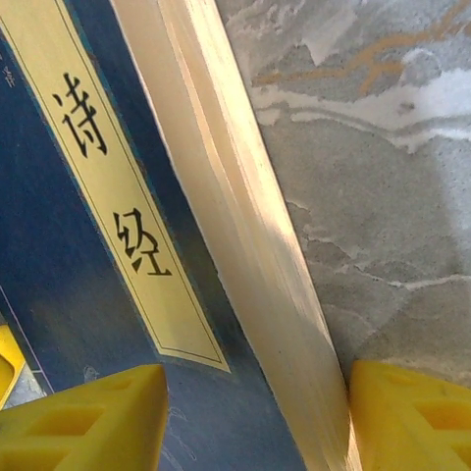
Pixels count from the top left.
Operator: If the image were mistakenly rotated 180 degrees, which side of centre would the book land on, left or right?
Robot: right
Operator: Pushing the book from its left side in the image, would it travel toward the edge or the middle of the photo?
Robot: the middle
